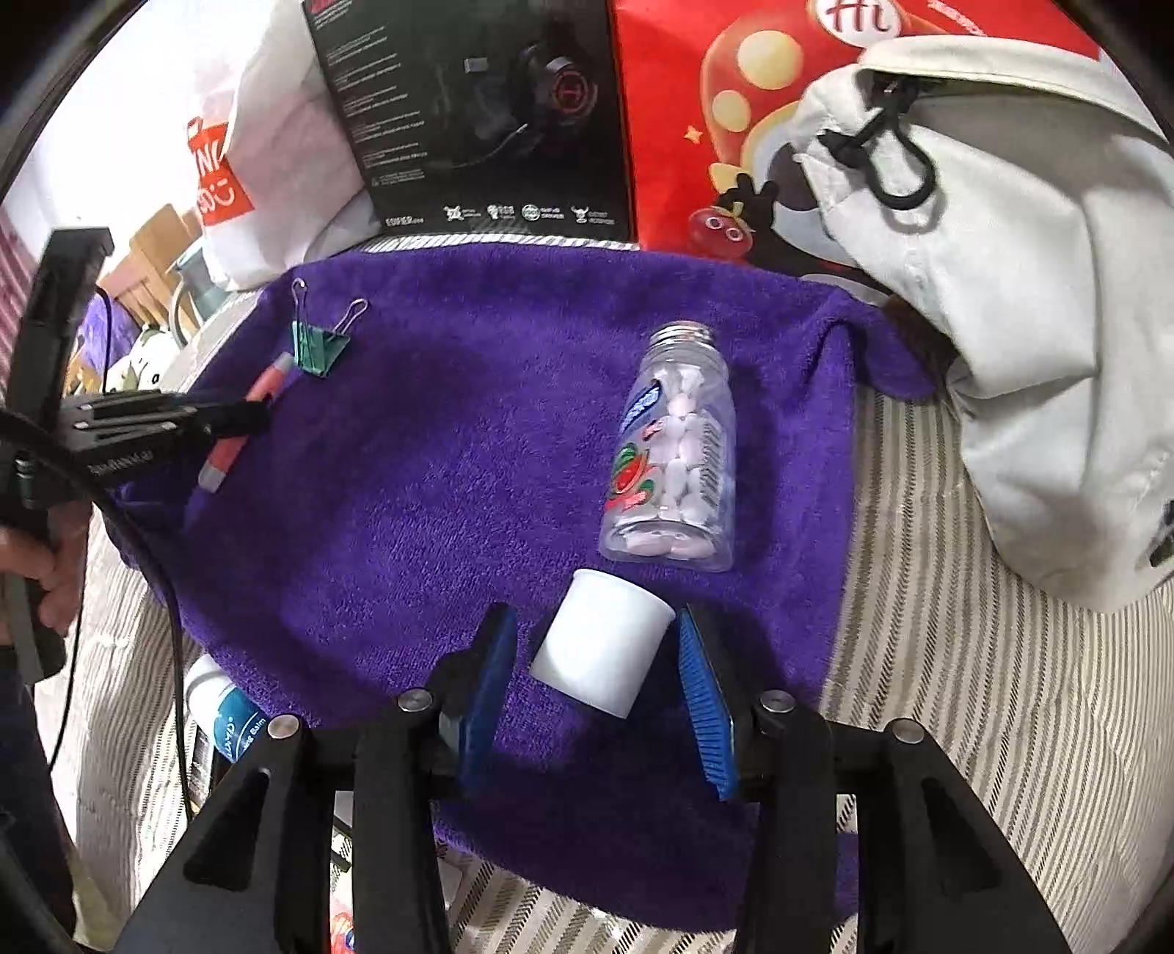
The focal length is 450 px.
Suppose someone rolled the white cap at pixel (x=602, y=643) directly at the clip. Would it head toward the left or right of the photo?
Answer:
left
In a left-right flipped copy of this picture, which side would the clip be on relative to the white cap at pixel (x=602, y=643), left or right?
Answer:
right
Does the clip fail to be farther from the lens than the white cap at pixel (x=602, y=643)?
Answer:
no
